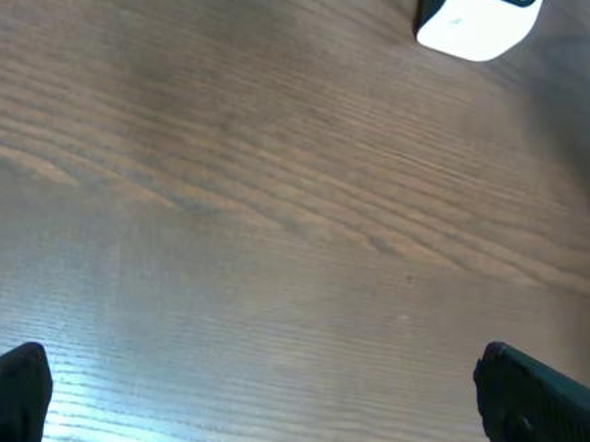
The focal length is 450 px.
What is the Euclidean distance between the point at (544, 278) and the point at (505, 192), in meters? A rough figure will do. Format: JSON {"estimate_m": 0.10}
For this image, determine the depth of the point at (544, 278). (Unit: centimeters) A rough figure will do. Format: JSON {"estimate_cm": 47}
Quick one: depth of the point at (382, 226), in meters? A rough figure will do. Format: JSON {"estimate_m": 0.41}
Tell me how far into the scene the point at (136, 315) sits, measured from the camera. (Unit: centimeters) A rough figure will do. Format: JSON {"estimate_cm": 33}
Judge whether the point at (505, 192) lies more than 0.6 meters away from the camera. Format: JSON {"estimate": false}
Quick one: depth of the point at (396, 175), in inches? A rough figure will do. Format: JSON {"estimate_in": 16}
